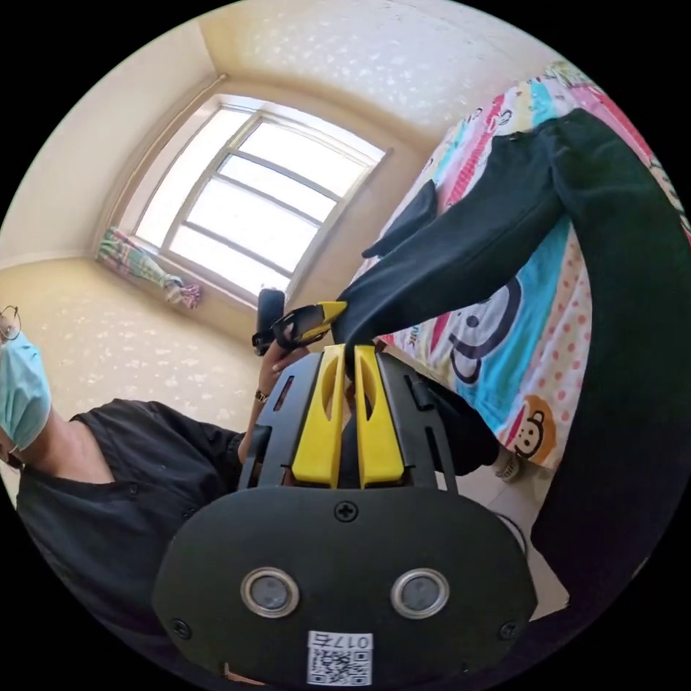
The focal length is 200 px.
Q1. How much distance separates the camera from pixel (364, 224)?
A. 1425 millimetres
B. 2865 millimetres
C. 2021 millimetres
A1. A

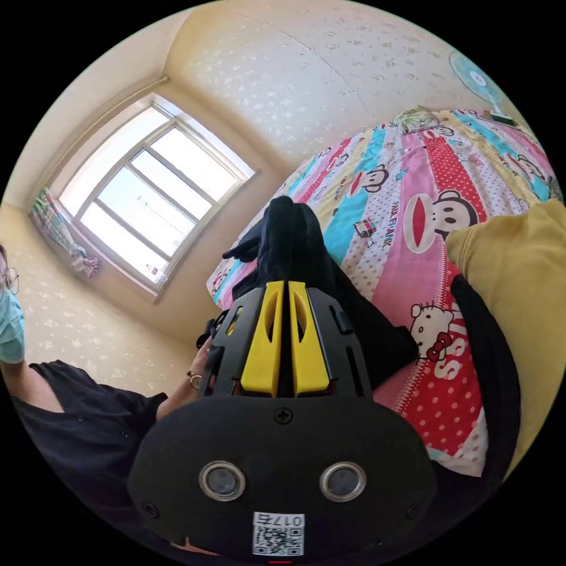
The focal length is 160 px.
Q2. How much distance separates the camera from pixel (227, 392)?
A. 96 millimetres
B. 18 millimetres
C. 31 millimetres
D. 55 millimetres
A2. D

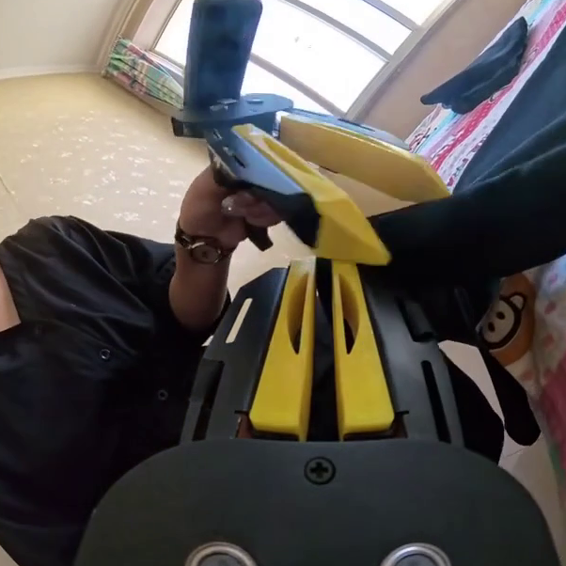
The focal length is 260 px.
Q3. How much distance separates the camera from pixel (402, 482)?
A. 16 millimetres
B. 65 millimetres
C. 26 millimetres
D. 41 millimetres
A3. D

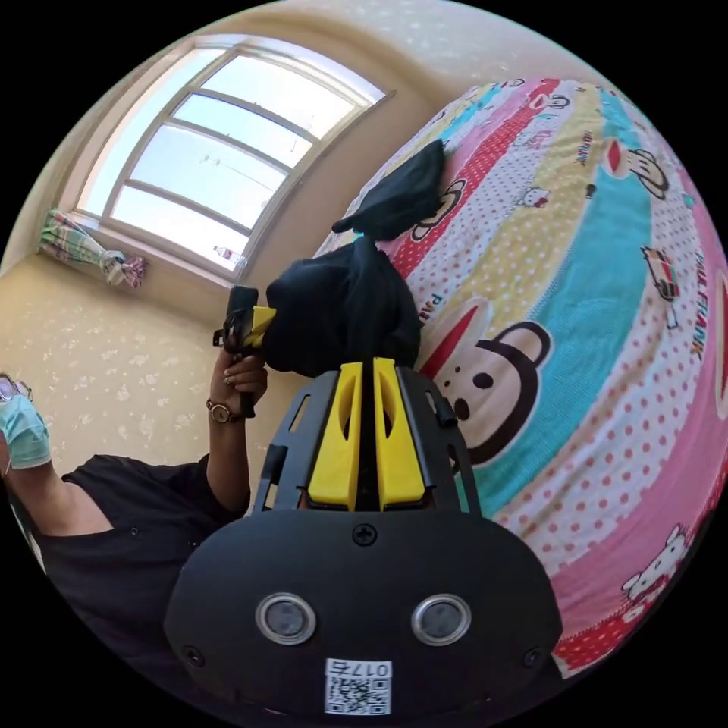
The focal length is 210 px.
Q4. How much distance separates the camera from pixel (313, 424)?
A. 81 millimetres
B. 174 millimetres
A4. A

